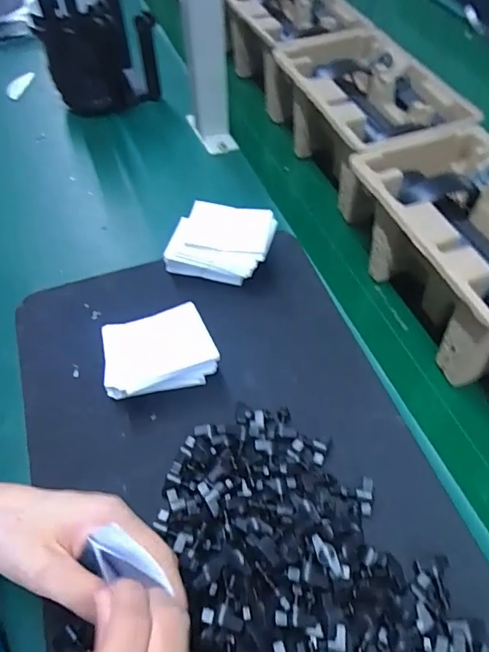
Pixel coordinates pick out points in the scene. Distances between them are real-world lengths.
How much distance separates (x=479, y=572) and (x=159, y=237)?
16.25 inches

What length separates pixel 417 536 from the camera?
1.127ft

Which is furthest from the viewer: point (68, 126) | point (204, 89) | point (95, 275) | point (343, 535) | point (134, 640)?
point (204, 89)

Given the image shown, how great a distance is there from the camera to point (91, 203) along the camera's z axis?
0.578m

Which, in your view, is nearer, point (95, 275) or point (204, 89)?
point (95, 275)

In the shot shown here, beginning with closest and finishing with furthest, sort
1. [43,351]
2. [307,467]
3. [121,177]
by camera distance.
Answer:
[307,467] < [43,351] < [121,177]

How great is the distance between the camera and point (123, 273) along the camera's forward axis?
0.501m

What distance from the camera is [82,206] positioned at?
584mm

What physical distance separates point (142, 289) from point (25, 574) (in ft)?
0.963

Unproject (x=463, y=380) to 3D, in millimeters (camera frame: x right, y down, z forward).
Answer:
(195, 49, 424)

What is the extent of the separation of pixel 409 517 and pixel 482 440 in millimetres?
109

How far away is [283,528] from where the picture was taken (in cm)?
31.9

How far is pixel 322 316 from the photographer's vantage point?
470 mm

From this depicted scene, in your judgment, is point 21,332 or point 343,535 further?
point 21,332

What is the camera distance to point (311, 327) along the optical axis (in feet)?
1.511

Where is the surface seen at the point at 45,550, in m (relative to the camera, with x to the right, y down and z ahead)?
(-0.102, 0.116, 0.241)

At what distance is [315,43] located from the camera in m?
0.595

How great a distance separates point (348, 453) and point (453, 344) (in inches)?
5.09

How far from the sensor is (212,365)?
401 mm

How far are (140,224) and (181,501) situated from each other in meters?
0.312

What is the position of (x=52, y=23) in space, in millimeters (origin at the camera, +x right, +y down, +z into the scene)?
(-239, -375, 620)

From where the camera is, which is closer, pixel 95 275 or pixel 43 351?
pixel 43 351

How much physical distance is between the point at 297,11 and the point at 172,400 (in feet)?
1.936
